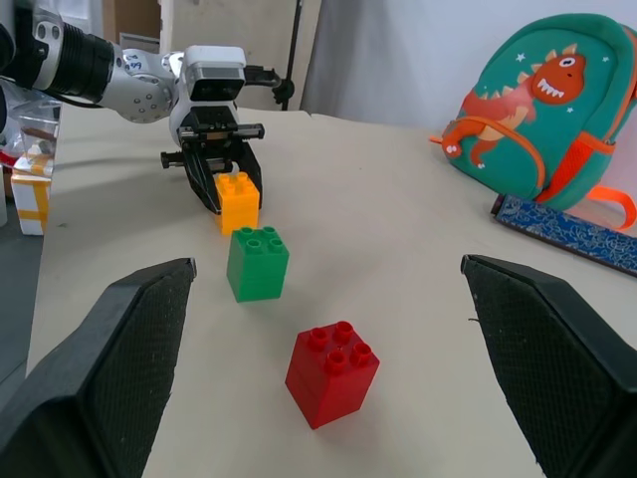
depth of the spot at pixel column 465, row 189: 585 millimetres
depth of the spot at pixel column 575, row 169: 535 millimetres
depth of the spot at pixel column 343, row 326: 214 millimetres
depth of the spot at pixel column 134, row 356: 68 millimetres
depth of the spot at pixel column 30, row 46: 296 millimetres
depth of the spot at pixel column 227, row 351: 228 millimetres
